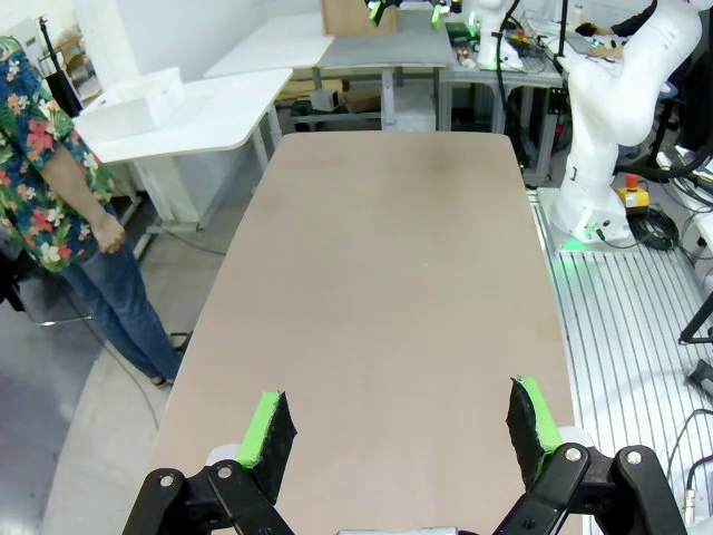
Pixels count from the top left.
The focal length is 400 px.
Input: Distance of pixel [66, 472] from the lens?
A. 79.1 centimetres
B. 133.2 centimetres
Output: B
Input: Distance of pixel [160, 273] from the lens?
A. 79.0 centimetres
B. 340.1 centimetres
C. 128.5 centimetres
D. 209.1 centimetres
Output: D
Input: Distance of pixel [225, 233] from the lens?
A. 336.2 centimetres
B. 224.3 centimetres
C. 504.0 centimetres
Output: B
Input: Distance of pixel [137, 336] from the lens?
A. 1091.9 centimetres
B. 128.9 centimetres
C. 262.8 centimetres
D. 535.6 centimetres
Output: B
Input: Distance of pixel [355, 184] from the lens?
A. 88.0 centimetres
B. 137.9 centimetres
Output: A
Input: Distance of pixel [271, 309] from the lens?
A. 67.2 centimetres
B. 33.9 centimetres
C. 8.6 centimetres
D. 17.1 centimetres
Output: A
